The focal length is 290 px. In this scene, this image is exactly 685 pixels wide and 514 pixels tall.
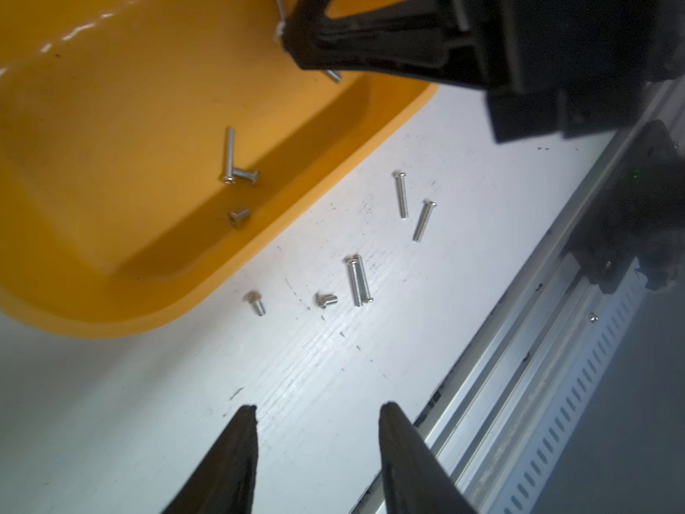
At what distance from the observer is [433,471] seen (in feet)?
0.222

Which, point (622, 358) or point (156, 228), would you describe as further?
point (622, 358)

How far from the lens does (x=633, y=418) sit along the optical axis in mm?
321

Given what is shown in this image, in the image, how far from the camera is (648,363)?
33.4 centimetres

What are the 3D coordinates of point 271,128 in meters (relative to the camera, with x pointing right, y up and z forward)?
(-0.048, 0.080, 0.188)

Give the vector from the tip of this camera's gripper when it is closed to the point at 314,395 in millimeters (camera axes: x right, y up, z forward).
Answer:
(-13, -40, 103)

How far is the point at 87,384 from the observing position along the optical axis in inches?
5.85

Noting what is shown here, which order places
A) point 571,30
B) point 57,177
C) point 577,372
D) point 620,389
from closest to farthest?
point 571,30
point 57,177
point 577,372
point 620,389

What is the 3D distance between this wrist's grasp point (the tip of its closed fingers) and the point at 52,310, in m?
0.103

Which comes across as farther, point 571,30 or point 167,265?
point 167,265

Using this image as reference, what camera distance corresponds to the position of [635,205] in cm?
30.6

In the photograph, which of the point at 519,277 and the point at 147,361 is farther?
the point at 519,277

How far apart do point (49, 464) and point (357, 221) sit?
8.71 inches

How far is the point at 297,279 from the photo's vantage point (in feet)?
0.642

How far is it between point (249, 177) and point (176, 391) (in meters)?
0.129

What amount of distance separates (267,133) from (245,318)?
115 mm

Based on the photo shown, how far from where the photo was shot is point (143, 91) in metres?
0.160

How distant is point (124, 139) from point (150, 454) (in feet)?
0.561

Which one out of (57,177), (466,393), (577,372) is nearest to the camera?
(57,177)

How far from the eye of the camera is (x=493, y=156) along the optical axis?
0.267 metres

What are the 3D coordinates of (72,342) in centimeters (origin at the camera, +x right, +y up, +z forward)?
(-14.7, -4.4, 14.6)

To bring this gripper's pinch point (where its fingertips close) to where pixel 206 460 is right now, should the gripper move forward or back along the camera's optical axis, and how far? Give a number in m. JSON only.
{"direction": "back", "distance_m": 0.027}

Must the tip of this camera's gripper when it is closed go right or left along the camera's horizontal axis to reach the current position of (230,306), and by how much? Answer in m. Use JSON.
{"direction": "left", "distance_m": 0.065}

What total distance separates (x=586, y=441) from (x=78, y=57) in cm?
48.8

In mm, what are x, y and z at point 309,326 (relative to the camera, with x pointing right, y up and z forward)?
(-23, -45, 198)

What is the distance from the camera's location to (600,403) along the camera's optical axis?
306 mm

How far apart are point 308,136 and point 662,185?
1.158 ft
